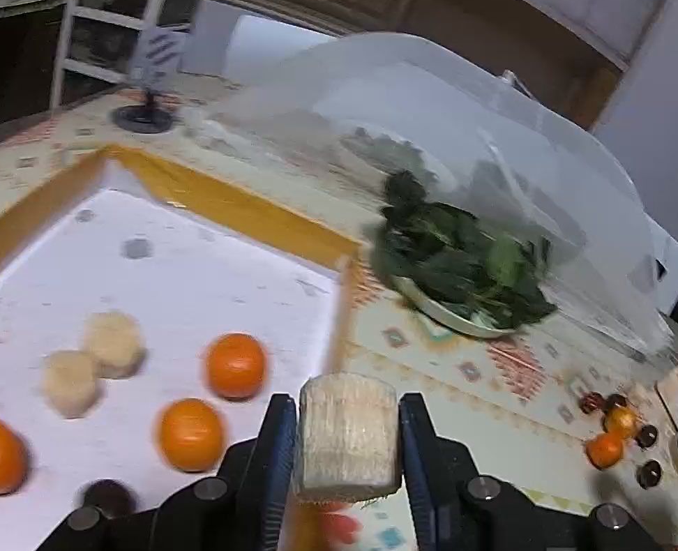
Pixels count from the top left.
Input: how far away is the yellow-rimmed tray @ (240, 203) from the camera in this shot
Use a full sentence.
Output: The z-distance from the camera to the yellow-rimmed tray @ (240, 203) is 12.9 inches.
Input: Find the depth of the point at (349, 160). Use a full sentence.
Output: From the viewpoint of this photo, the point at (349, 160) is 19.9 inches away.
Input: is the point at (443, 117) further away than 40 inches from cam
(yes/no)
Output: no
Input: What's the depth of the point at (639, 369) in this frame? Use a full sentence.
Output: The scene depth at the point at (639, 369) is 19.1 inches.
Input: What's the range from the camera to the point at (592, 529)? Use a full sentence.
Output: From the look of it, the point at (592, 529) is 2.4 inches from the camera.
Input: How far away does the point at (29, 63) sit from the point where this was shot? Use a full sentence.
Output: Relative to the camera, the point at (29, 63) sits at a depth of 43.5 inches.
